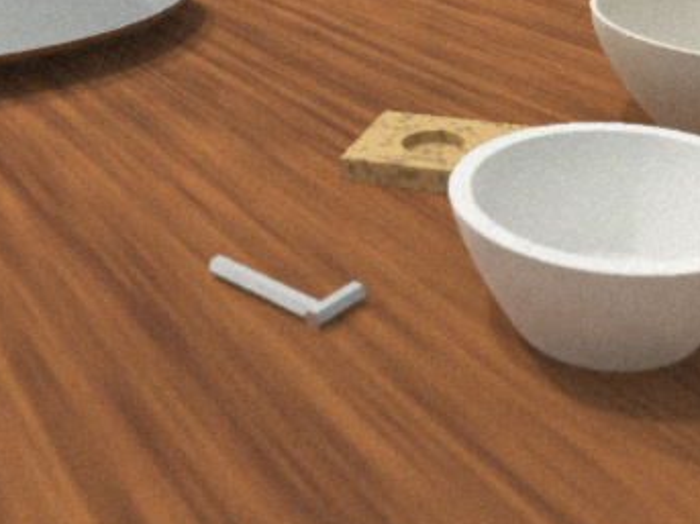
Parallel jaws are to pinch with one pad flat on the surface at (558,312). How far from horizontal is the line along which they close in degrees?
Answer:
Roughly 24°.
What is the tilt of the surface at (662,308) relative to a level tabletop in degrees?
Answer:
Roughly 69°.
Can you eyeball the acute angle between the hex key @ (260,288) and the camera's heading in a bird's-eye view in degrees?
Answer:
Roughly 45°.
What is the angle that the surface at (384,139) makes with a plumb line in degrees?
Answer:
Roughly 90°.
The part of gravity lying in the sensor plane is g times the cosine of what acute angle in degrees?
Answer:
Roughly 30°.
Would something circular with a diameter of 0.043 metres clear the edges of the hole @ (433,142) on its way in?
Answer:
No.
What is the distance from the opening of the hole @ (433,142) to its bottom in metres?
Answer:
Roughly 0.005 metres.
